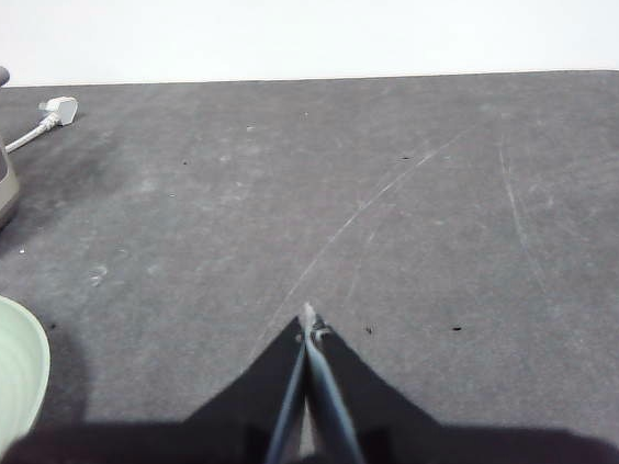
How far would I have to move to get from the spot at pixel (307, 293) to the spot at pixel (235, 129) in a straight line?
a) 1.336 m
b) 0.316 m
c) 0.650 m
b)
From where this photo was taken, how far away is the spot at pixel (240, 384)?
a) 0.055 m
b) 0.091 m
b)
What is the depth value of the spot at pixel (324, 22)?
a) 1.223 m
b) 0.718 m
b)
